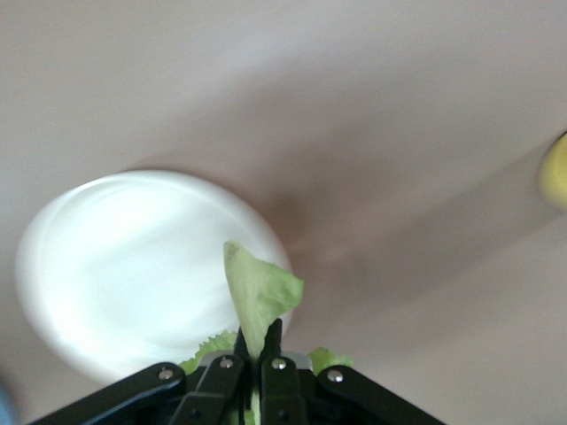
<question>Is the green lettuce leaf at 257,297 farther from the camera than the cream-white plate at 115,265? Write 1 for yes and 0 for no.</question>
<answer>0</answer>
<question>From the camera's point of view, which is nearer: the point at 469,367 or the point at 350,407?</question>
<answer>The point at 350,407.</answer>
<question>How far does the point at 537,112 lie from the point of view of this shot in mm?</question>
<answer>236mm.</answer>
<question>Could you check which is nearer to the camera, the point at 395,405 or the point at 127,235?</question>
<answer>The point at 395,405.</answer>
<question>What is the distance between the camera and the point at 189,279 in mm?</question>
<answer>280mm.</answer>
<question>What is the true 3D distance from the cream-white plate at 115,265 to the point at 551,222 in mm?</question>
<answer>348mm.</answer>
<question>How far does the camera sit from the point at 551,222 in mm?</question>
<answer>267mm.</answer>
